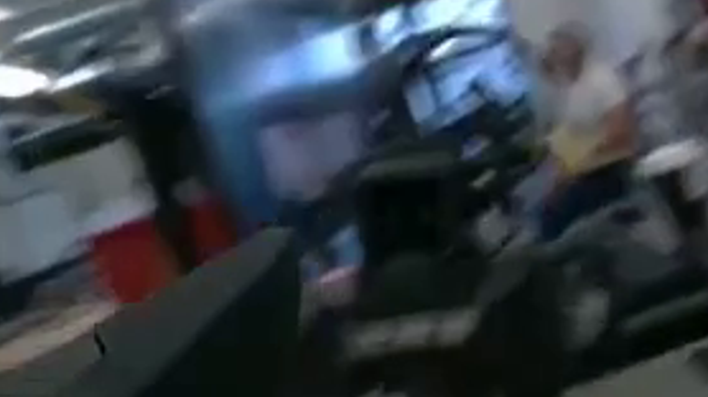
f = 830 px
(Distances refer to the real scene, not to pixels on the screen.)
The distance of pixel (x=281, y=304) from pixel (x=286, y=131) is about 102.2 centimeters.
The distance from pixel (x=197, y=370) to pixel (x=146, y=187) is 104.8 centimeters.
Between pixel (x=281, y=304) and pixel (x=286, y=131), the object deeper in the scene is pixel (x=286, y=131).
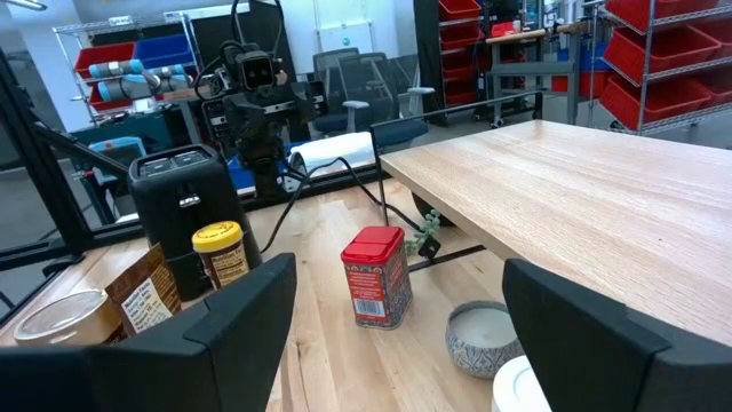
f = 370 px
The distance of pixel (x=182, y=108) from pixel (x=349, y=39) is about 272.1 centimeters.
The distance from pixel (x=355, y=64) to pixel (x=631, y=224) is 342.9 centimeters.
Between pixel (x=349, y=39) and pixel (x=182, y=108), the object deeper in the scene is pixel (x=349, y=39).
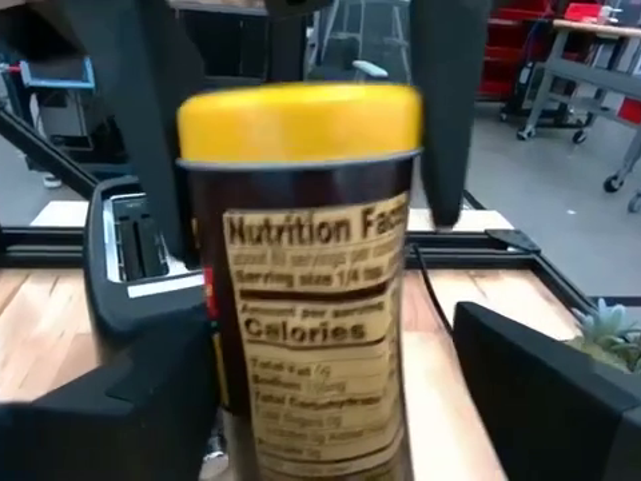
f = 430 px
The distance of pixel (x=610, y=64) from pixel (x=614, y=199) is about 123.4 centimeters.
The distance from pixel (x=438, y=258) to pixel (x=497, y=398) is 53.7 centimeters.
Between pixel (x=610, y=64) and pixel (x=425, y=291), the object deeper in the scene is pixel (x=610, y=64).
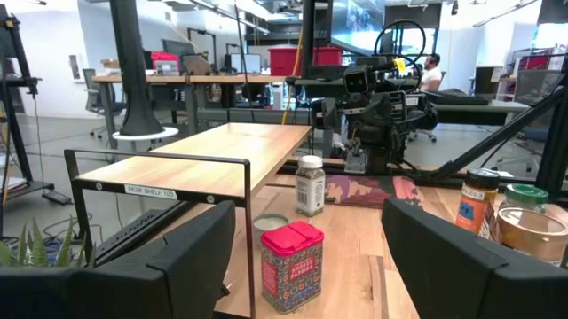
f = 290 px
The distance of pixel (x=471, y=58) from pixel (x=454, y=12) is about 70.9 centimeters.
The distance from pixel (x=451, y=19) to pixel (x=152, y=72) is 417.3 centimeters.
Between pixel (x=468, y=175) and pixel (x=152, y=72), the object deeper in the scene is pixel (x=152, y=72).
